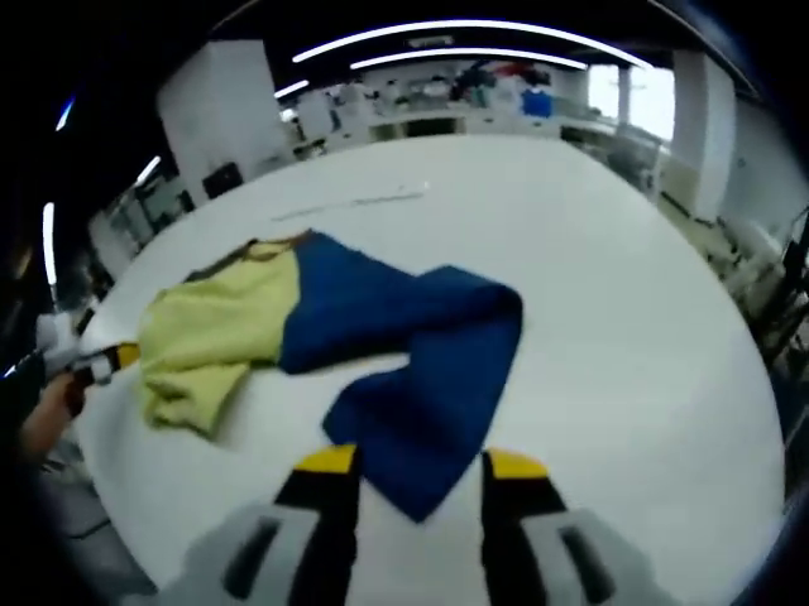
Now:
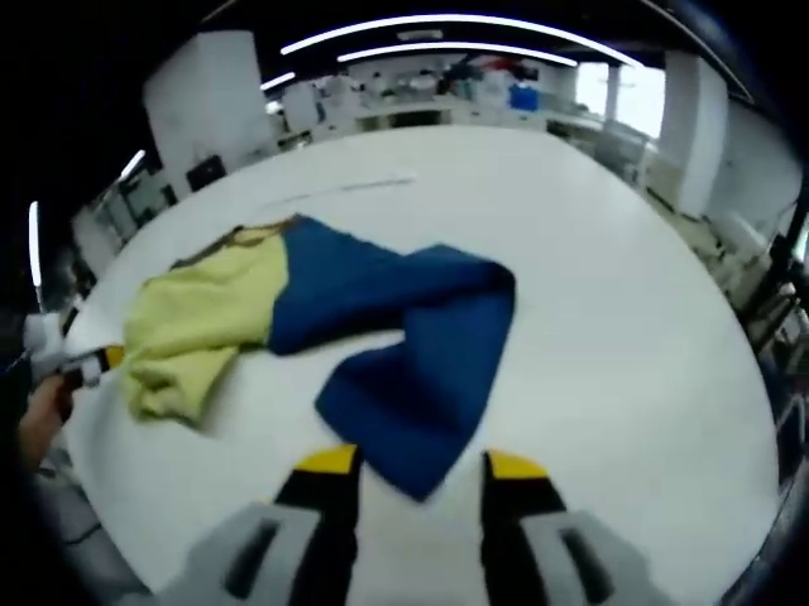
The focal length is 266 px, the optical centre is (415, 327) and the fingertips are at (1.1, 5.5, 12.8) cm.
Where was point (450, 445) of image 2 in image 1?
[452, 467]
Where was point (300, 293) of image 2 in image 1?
[310, 312]
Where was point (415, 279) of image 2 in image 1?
[423, 303]
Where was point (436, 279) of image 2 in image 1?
[444, 304]
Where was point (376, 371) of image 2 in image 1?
[381, 395]
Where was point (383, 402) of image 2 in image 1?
[386, 424]
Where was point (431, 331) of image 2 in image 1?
[438, 355]
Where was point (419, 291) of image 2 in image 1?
[426, 314]
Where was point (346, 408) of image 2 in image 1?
[352, 430]
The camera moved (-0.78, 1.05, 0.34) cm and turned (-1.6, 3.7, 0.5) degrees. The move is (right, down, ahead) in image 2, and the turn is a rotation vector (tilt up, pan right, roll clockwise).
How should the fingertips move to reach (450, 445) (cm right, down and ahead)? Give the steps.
Match in image 1: (452, 467)
Lens distortion: too large to triangulate
Estimated depth: about 12.5 cm
Right of the camera: about 1.8 cm
Down from the camera: about 6.0 cm
From the fingertips = (right, down, depth) - fingertips = (1.8, 6.0, 12.5) - (1.1, 5.5, 12.8) = (0.7, 0.5, -0.3) cm
Would the fingertips close on that exact spot? yes
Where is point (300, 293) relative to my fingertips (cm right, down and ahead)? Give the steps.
Match in image 1: (310, 312)
Lens distortion: too large to triangulate
Estimated depth: about 20.4 cm
Right of the camera: about -9.5 cm
Down from the camera: about -2.9 cm
From the fingertips = (right, down, depth) - fingertips = (-9.5, -2.9, 20.4) - (1.1, 5.5, 12.8) = (-10.6, -8.4, 7.6) cm
Would the fingertips close on that exact spot? no
